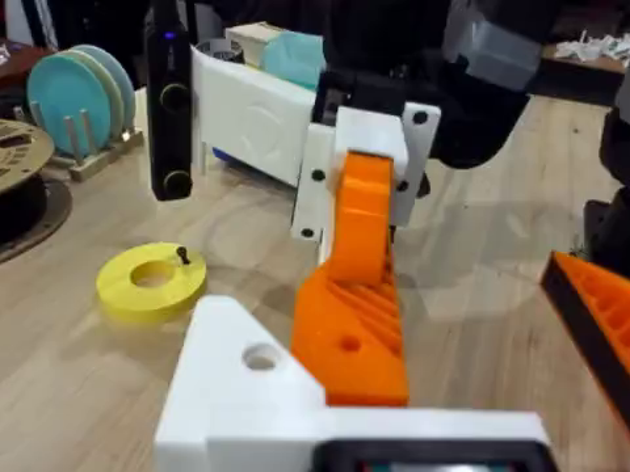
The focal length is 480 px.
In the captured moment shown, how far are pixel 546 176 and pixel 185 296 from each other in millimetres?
482

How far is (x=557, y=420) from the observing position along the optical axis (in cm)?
32.0

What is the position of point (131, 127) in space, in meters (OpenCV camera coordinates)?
(-0.235, -0.139, 0.618)

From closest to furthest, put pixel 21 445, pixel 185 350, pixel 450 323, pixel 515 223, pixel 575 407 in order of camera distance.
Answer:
pixel 185 350
pixel 21 445
pixel 575 407
pixel 450 323
pixel 515 223

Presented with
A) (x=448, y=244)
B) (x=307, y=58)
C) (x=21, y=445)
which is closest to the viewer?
(x=21, y=445)

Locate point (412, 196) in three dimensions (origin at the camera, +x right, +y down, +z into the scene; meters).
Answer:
(0.055, -0.022, 0.266)

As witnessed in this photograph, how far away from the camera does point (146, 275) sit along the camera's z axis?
1.377 ft

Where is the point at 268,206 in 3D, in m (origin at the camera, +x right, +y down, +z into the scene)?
(-0.051, -0.032, 0.528)

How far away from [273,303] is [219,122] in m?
0.163

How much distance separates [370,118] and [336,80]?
0.113 feet

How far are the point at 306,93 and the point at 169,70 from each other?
3.57 inches

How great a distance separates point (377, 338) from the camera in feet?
0.523

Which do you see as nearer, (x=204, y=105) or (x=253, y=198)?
(x=204, y=105)

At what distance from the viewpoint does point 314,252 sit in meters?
0.464

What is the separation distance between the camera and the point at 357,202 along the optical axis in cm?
18.4

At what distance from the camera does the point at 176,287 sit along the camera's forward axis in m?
0.392

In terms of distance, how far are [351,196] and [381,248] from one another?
0.078ft

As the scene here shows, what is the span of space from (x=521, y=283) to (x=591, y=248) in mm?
90

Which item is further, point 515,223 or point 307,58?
point 307,58

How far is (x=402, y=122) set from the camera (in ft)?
0.804

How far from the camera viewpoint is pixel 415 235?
1.620ft

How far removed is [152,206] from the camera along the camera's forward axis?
1.701 ft

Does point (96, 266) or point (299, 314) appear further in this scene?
point (96, 266)
